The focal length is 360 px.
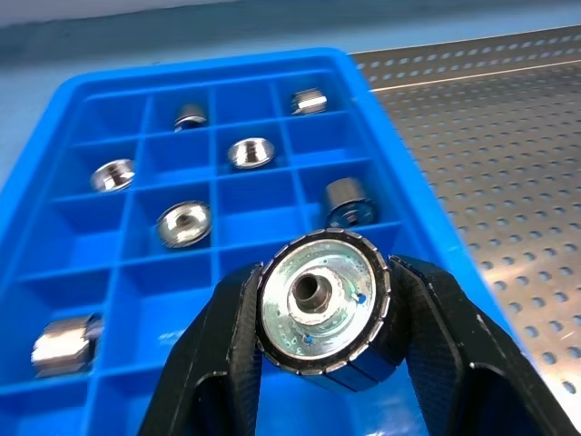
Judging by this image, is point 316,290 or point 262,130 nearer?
point 316,290

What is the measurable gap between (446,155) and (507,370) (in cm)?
28.4

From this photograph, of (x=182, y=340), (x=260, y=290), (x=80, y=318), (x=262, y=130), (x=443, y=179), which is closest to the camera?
(x=182, y=340)

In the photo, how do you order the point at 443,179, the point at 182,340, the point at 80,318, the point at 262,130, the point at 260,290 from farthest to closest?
the point at 443,179
the point at 262,130
the point at 80,318
the point at 260,290
the point at 182,340

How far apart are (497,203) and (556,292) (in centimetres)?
7.9

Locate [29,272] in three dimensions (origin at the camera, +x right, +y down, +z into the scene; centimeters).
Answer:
(-12.3, 2.4, 16.4)

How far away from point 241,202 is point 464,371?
6.69 inches

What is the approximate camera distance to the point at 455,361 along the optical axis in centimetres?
6.2

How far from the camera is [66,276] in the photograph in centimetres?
16.3

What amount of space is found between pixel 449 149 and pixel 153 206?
0.256m

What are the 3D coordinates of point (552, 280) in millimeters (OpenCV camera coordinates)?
(174, 39, 237)

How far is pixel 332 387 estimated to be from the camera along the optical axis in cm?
8.2

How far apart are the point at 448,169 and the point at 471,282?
0.189 meters

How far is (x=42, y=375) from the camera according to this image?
0.505 ft

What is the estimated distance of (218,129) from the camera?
22.3 centimetres

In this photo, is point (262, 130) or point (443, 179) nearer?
point (262, 130)

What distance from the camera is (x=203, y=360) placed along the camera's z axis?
0.215ft

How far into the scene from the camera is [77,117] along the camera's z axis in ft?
0.726

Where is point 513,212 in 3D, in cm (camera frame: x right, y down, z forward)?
(17.1, -0.8, 27.5)

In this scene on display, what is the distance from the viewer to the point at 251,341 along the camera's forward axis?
0.273 feet

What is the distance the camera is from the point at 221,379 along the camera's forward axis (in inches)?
2.50

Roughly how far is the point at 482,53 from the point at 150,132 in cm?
36.9

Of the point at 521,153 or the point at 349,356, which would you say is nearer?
the point at 349,356
